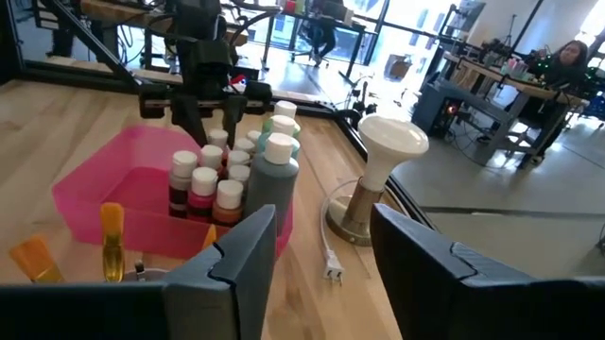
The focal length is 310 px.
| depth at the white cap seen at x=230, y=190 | 32.2 centimetres |
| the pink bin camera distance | 44.0 centimetres |
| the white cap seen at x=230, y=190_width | 2.4 centimetres |
